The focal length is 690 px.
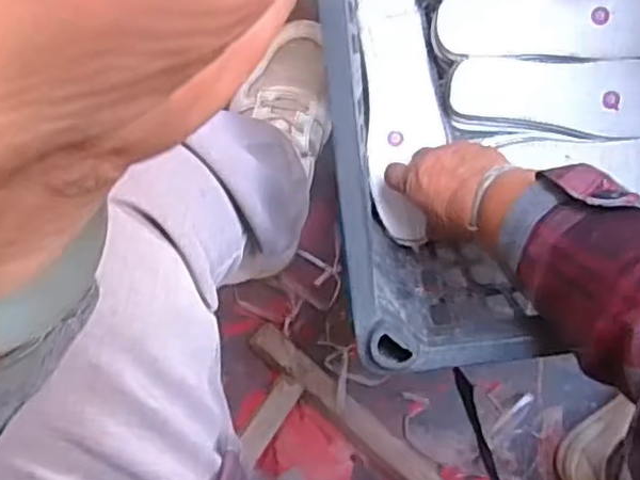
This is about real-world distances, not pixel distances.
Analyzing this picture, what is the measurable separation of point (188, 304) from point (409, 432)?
48.4 cm

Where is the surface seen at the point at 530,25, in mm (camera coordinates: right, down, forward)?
(195, -198, 601)

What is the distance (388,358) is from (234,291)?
32.0 cm

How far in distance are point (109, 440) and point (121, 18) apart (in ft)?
0.72

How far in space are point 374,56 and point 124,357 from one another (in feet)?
1.28

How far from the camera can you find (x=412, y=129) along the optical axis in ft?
1.94

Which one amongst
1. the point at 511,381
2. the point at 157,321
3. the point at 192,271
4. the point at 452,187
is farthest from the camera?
the point at 511,381

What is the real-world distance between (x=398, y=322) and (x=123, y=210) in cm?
20.9

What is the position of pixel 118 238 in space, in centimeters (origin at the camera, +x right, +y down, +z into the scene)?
(-6.8, -0.2, 24.4)

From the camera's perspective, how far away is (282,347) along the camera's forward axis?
2.271 feet

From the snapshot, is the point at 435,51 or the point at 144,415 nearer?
the point at 144,415

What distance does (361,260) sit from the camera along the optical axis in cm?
40.1

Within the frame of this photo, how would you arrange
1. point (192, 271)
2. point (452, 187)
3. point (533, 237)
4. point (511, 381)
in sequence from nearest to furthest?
point (192, 271) → point (533, 237) → point (452, 187) → point (511, 381)

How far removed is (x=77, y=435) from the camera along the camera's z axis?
0.838 ft

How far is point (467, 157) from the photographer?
503 mm

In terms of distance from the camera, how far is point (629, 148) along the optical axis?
583mm

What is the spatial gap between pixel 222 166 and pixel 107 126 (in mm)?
286

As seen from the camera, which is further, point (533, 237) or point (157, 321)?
point (533, 237)

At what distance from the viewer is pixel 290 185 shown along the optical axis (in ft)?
1.70

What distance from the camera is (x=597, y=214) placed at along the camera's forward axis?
14.48 inches

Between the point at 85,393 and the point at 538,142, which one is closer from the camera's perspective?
the point at 85,393

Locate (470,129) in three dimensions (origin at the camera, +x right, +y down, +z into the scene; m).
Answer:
(0.137, -0.101, 0.606)

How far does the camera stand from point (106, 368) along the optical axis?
0.25m
